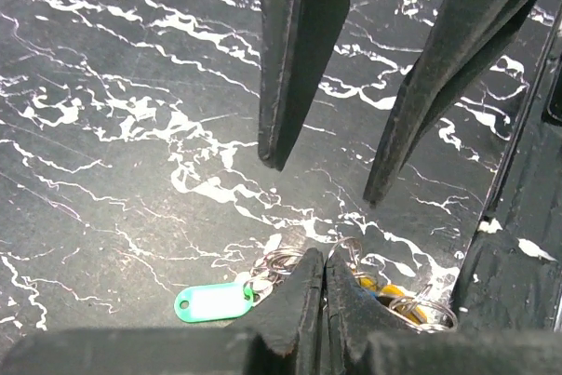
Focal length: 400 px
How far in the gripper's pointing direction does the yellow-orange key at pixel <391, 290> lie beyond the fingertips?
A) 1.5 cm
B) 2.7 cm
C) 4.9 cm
C
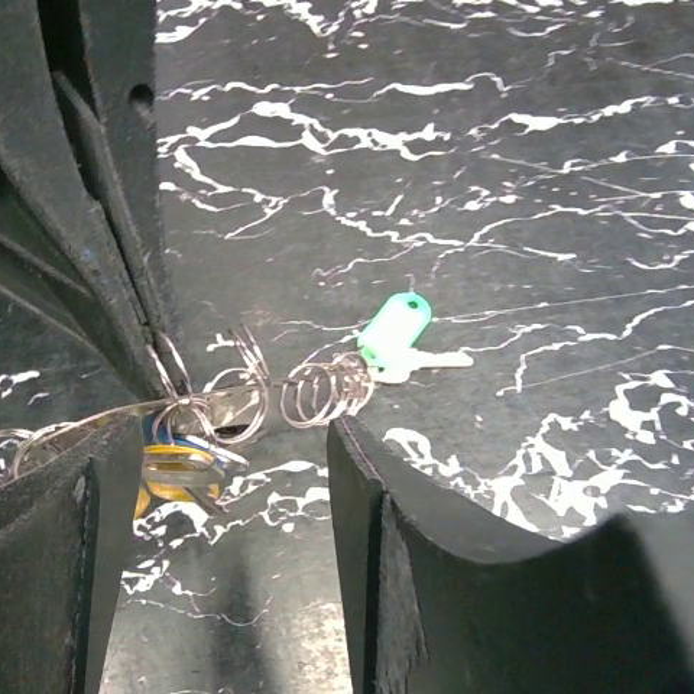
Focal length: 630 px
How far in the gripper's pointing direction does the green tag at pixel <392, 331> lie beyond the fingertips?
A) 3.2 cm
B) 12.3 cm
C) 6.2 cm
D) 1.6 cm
B
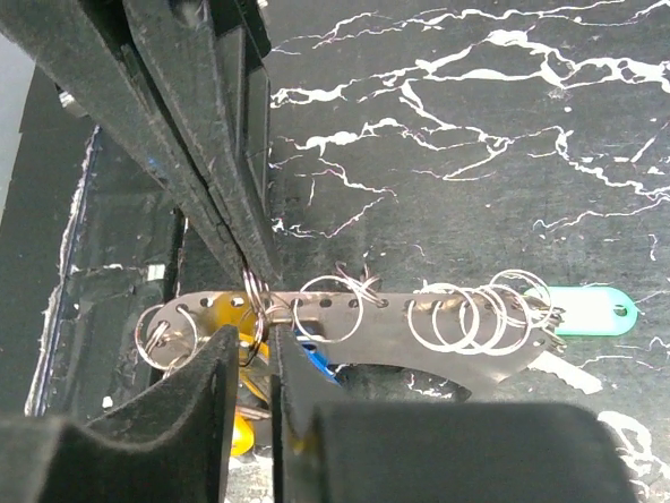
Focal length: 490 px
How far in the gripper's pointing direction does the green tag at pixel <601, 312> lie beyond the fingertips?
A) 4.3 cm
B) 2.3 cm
A
